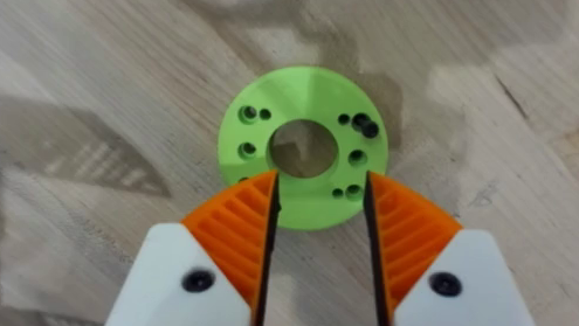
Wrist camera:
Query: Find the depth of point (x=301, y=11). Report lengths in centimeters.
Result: 22.1 cm
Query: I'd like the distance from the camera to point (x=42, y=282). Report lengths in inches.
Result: 11.1 in
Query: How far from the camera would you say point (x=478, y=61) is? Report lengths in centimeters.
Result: 22.3 cm
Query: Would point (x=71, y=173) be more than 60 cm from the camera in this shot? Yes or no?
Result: no
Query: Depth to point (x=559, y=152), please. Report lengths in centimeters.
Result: 23.4 cm
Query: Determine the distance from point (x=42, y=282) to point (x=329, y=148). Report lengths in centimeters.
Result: 20.3 cm
